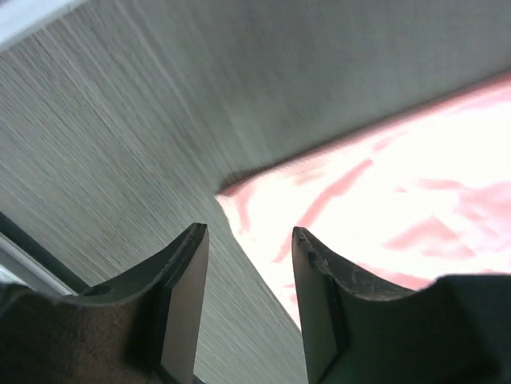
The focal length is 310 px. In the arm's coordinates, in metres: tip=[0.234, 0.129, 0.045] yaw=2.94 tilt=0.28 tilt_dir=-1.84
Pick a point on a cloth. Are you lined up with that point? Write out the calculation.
Cloth: pixel (407, 196)
Going straight down, the gripper lands at: (248, 186)
Error right in the picture ≈ 0.098 m
Error up in the picture ≈ -0.008 m
Picture right, in the arm's axes = (cos(yaw), sin(yaw)) = (cos(2.94), sin(2.94)) = (-0.980, 0.200)
Picture up, in the arm's axes = (-sin(yaw), cos(yaw)) = (-0.200, -0.980)
Move = error right * picture right + error up * picture up = 0.098 * (-0.980, 0.200) + (-0.008) * (-0.200, -0.980) = (-0.094, 0.027) m
Goal = tip + move = (0.234, 0.129) + (-0.094, 0.027) = (0.140, 0.156) m
Length of the move = sqrt((-0.094)^2 + 0.027^2) = 0.098 m
Lined up (within 0.02 m)? 0.098 >= 0.02, so no
